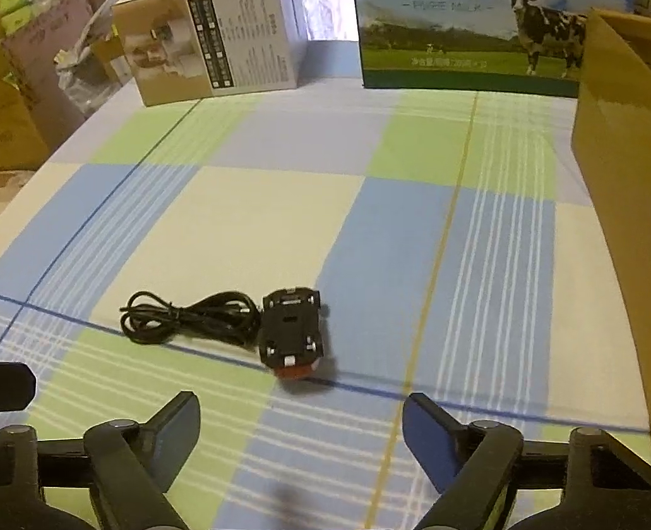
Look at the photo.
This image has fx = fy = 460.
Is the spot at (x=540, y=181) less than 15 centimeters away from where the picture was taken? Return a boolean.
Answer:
false
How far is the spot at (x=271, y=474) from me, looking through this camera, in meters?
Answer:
0.214
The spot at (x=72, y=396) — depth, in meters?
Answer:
0.255
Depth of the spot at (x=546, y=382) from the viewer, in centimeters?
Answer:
22.8
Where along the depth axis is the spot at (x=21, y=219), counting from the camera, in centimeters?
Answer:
39.3
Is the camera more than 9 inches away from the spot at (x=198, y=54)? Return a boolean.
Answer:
true
